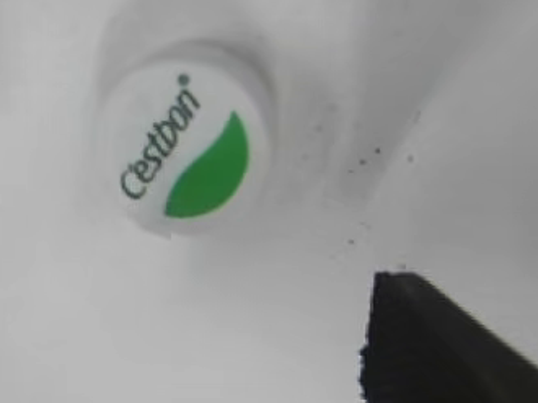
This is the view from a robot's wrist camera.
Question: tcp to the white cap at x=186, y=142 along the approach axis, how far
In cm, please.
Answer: It's 2.0 cm.

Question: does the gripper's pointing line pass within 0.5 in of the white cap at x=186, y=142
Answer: no

